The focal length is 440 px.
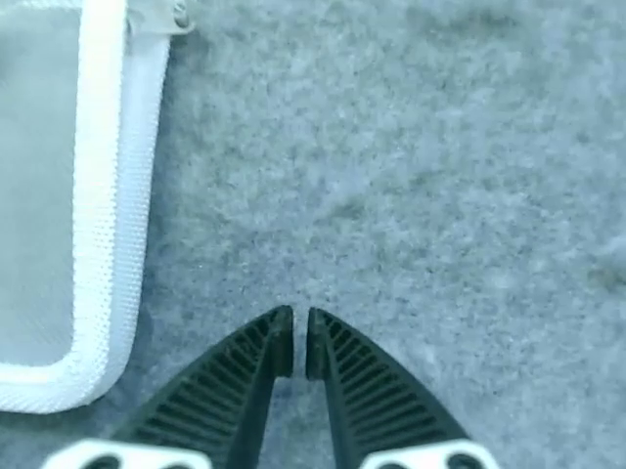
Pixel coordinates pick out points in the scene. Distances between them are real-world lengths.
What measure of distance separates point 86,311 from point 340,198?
0.247ft

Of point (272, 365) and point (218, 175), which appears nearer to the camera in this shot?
point (272, 365)

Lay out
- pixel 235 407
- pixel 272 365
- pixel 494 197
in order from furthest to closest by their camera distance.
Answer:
pixel 494 197 → pixel 272 365 → pixel 235 407

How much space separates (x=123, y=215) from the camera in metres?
0.120

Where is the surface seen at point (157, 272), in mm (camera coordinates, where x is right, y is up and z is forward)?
(-50, -11, 132)

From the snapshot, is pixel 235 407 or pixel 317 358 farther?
pixel 317 358

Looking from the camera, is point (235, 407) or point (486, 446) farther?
point (486, 446)

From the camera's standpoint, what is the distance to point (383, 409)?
0.087 metres

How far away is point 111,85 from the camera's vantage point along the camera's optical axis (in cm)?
11.3

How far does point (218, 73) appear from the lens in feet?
0.449

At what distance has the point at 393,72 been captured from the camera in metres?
0.135

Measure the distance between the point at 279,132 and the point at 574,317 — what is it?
0.102 m

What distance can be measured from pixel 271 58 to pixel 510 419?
128mm

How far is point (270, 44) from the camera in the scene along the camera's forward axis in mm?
137

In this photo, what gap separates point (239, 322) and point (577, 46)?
0.132m

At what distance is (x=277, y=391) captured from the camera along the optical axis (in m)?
0.127

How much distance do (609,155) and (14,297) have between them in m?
0.183

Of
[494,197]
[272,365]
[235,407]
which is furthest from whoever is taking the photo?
[494,197]

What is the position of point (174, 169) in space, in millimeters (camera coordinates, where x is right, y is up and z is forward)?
(-46, 20, 135)

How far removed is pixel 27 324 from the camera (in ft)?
0.433

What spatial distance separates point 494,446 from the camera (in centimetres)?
12.5

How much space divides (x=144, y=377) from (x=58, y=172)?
0.068 m

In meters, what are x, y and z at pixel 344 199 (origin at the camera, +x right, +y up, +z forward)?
(0.006, 0.011, 0.132)
